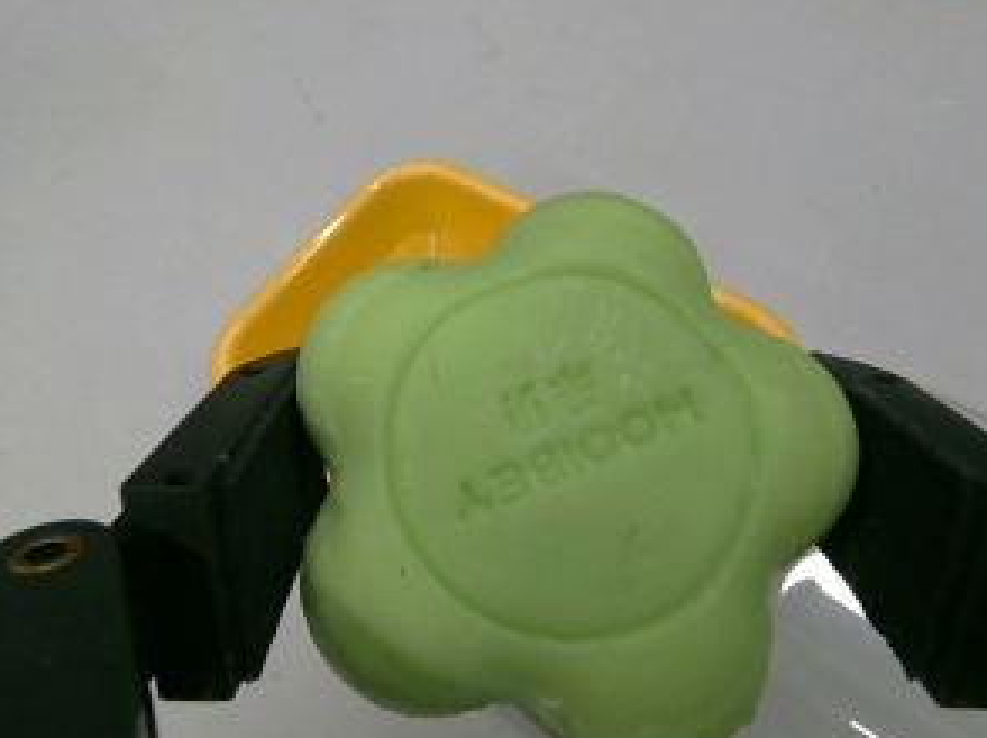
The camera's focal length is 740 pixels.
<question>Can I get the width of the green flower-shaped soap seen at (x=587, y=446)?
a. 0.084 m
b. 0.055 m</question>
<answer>b. 0.055 m</answer>
